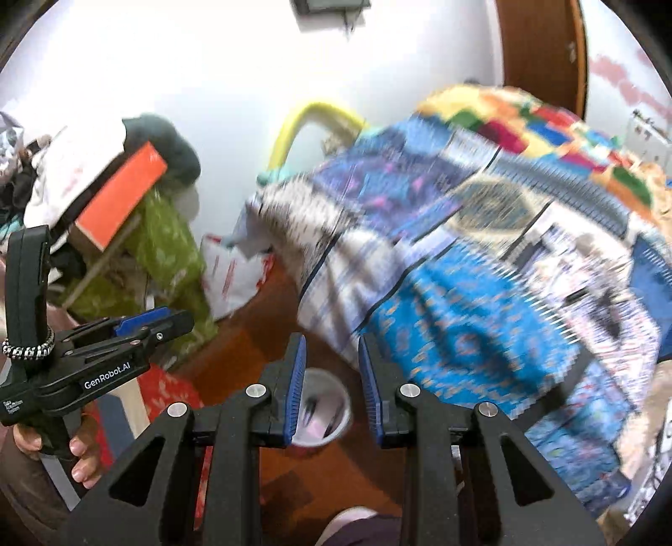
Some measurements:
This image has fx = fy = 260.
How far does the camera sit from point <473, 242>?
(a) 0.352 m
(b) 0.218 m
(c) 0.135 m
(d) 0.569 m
(a) 0.352 m
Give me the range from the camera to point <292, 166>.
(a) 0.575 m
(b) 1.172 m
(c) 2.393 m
(b) 1.172 m
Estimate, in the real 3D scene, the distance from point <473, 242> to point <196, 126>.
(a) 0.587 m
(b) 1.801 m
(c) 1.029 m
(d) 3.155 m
(c) 1.029 m
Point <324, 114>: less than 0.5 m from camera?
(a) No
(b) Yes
(a) No
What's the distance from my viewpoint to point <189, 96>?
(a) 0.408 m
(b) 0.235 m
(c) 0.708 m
(c) 0.708 m
